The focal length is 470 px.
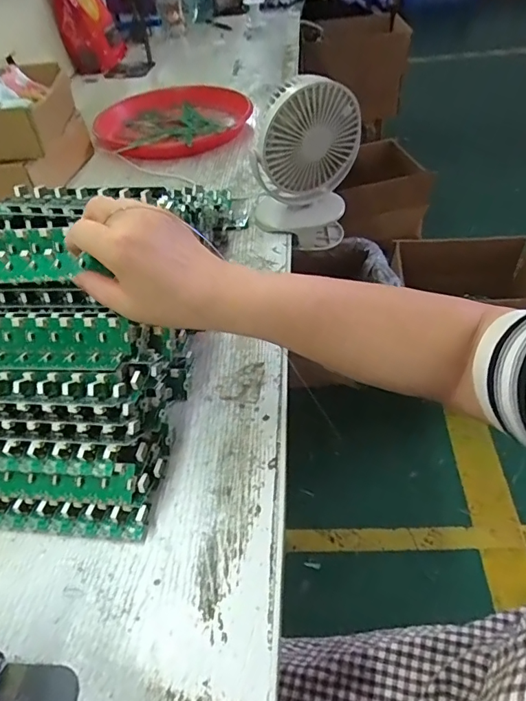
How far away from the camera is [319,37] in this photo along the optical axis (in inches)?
65.23

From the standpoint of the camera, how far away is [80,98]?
1231mm

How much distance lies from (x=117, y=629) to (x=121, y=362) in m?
0.184

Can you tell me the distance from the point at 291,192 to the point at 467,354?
35.0 centimetres

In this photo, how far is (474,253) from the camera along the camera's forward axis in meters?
1.284

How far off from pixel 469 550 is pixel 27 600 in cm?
89.7

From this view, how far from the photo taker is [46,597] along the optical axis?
0.330 m

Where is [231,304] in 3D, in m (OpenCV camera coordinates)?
(-0.023, -0.033, 0.335)

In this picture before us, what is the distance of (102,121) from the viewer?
914 mm

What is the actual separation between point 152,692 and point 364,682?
0.219m

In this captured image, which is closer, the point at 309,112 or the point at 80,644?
the point at 80,644

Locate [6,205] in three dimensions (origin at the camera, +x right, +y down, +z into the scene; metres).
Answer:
(-0.224, -0.127, 0.412)

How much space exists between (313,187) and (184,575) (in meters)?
0.478

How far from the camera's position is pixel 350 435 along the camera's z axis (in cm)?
113.4

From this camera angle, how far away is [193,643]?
303 mm

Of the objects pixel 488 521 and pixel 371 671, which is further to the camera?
pixel 488 521

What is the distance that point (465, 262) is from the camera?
4.373 feet

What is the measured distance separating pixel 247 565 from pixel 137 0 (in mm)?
1277

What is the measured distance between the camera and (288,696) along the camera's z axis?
41.7 centimetres

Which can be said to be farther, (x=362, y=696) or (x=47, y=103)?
(x=47, y=103)

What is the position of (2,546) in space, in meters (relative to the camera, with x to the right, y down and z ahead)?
(-0.197, 0.148, 0.359)

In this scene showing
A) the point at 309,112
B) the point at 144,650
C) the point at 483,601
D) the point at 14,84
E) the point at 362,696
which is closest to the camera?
the point at 144,650

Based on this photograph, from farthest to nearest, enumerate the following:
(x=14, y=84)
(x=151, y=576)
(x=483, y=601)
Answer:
1. (x=483, y=601)
2. (x=14, y=84)
3. (x=151, y=576)
